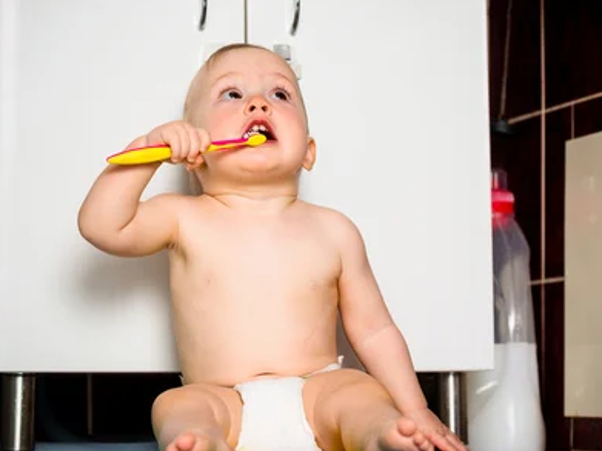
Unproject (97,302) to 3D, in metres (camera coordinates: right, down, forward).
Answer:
(-0.22, 0.08, 1.51)

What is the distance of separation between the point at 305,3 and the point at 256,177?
10.4 inches

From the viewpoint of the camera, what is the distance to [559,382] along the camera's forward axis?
1.90 metres

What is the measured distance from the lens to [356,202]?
1590 millimetres

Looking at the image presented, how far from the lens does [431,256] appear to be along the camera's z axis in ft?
5.27

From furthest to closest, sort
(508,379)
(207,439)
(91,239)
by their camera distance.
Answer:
(508,379) → (91,239) → (207,439)

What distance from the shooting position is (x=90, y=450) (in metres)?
1.58

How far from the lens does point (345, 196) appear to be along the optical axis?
1.59 m

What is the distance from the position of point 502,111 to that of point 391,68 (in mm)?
511

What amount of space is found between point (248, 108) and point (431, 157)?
11.5 inches

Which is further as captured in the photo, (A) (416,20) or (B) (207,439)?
(A) (416,20)

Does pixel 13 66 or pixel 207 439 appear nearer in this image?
pixel 207 439

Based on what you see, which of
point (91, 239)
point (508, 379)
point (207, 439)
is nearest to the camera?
point (207, 439)

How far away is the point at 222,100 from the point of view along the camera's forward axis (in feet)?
4.70

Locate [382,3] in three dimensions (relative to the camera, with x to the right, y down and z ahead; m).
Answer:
(0.10, -0.26, 1.62)

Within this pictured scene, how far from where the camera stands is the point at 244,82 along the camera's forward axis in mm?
1436

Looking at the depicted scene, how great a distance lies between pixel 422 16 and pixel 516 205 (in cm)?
49

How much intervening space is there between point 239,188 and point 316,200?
0.16 meters

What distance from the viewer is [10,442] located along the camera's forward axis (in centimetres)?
150

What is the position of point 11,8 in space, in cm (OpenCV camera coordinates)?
(-32, -24, 151)

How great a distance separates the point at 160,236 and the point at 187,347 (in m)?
0.12

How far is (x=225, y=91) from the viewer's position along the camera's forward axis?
1.44 meters

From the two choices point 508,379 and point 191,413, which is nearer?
point 191,413
